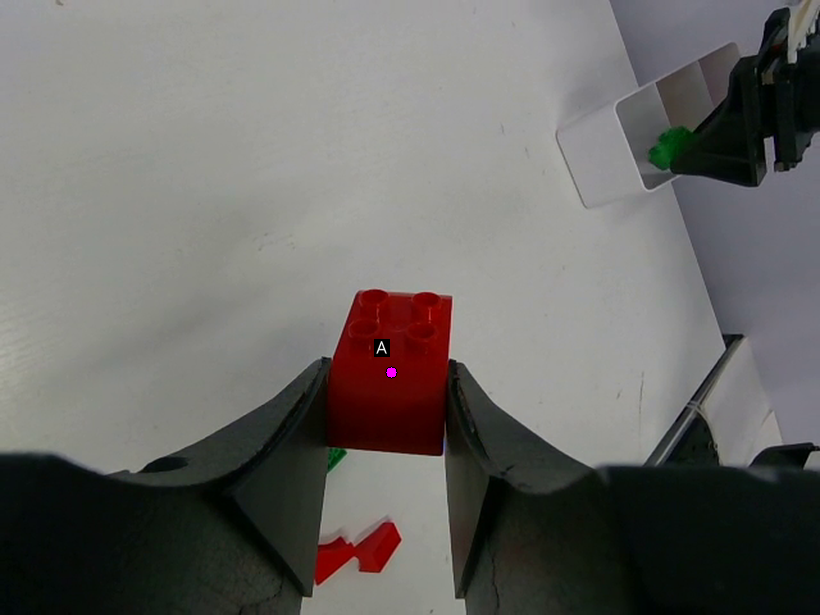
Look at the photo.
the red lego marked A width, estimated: 3.0 centimetres.
